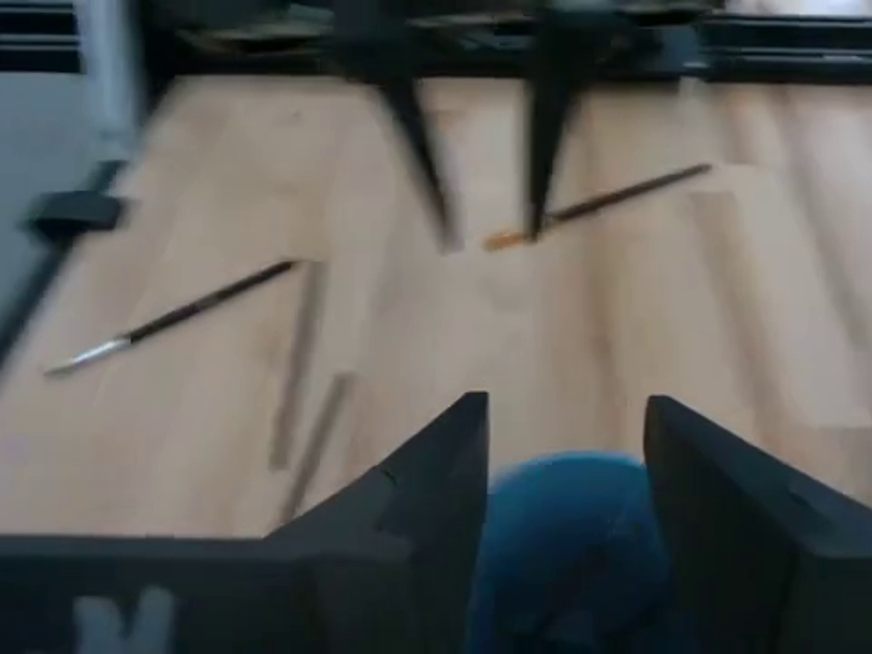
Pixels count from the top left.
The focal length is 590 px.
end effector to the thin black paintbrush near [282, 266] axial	25 centimetres.
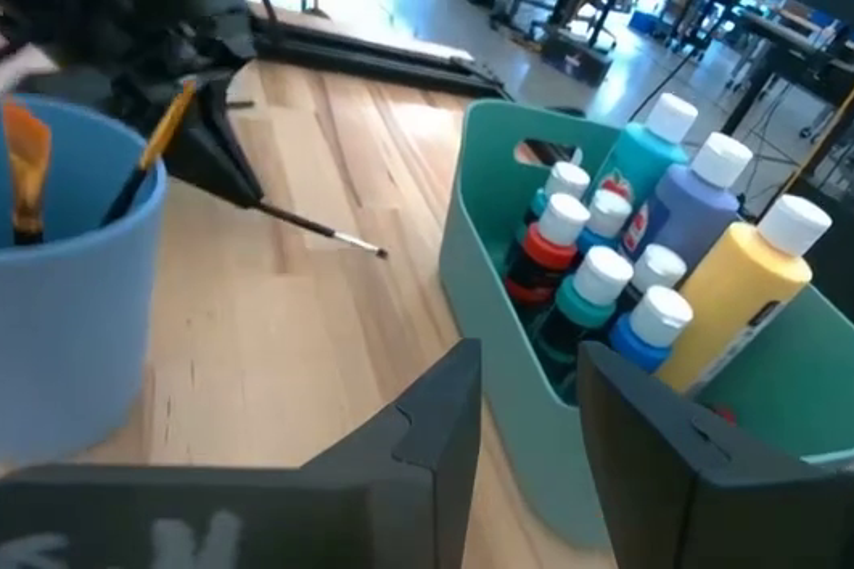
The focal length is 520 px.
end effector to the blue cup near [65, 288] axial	4 centimetres.
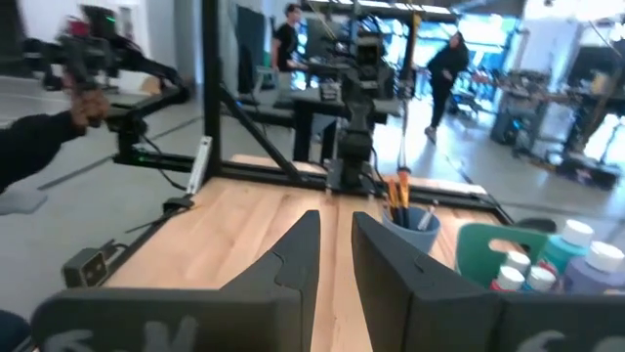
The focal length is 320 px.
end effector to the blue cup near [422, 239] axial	29 centimetres.
